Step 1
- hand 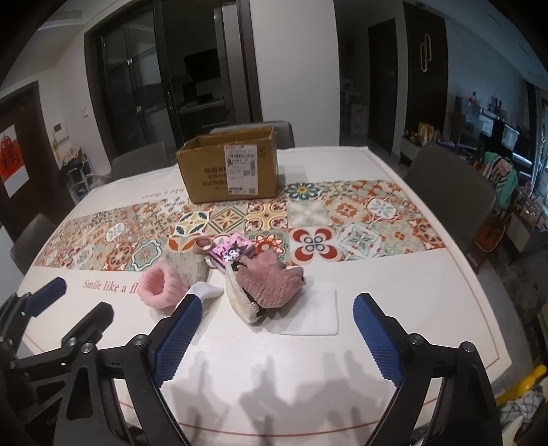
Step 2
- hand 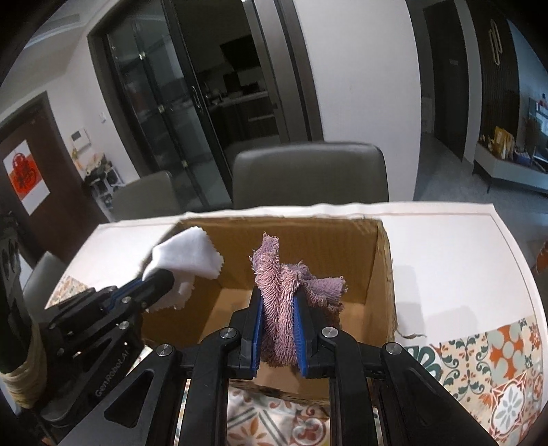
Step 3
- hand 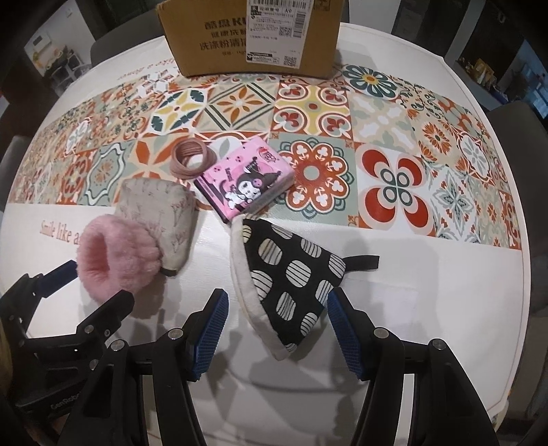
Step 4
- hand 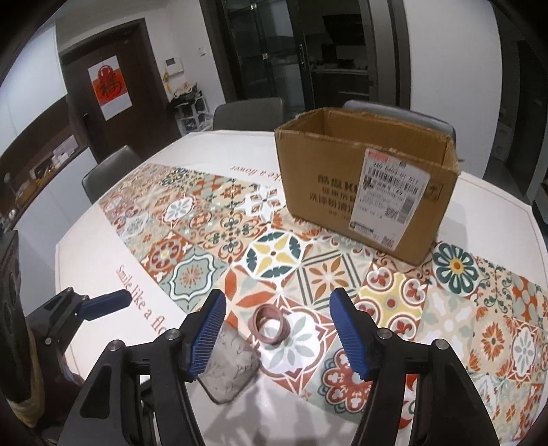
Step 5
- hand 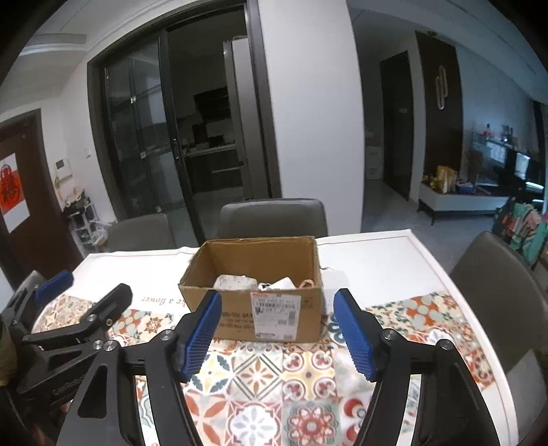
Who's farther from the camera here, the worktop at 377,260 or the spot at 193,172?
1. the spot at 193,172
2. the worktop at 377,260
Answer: 1
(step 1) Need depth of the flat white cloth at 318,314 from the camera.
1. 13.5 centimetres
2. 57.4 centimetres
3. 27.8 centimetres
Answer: 3
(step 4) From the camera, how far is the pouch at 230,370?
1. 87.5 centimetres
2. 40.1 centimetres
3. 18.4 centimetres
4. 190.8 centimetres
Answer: 3
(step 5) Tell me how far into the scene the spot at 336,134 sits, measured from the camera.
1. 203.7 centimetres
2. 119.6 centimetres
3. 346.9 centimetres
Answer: 2
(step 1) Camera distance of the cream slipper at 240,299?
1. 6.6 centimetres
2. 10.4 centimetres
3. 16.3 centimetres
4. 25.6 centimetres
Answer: 4
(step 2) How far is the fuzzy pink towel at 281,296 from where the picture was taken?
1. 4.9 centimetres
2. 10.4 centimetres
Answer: 2
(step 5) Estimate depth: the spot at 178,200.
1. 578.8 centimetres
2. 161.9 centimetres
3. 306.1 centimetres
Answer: 2
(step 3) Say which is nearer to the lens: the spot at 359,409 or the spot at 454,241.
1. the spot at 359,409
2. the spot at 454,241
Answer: 1
